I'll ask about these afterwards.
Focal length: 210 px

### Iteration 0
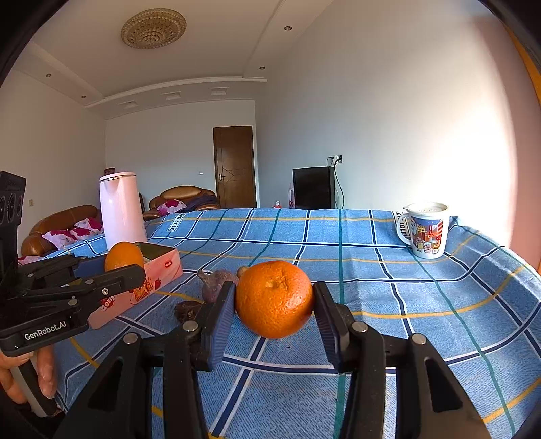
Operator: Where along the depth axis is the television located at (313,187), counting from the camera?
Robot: Close to 1.9 m.
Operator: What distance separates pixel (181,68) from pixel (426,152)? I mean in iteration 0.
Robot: approx 3.5 m

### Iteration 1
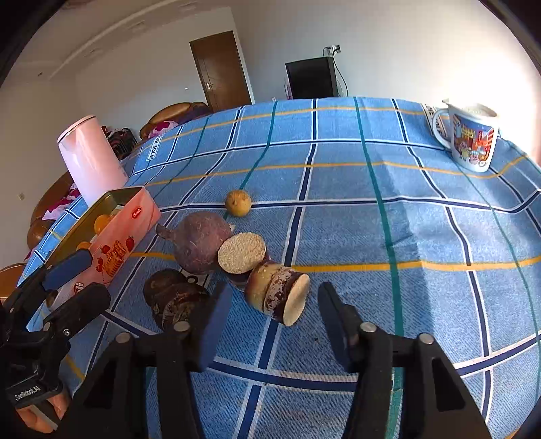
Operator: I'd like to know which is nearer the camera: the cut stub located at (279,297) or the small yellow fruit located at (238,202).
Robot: The cut stub, I think.
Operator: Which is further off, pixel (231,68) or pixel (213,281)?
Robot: Pixel (231,68) is the more distant one.
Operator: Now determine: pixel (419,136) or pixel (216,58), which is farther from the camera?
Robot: Pixel (216,58) is the more distant one.

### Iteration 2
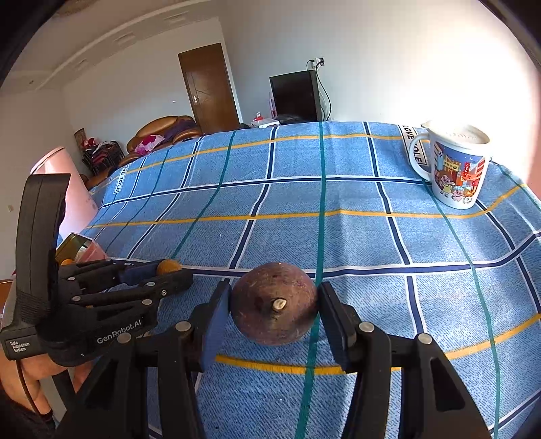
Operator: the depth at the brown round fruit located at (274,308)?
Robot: 0.1 m or so.
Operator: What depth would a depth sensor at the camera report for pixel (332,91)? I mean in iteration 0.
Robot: 1.5 m or so.
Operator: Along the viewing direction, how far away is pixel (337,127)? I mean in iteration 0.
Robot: Roughly 1.6 m from the viewpoint.
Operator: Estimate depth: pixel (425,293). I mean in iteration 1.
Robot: About 0.1 m from the camera.
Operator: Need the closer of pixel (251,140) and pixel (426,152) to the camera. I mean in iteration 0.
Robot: Should be pixel (426,152).
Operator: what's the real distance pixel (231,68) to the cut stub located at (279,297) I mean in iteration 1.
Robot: Estimated: 4.6 m.
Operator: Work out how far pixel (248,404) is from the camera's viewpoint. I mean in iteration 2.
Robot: 0.1 m.
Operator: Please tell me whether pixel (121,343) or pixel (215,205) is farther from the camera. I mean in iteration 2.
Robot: Farther: pixel (215,205)
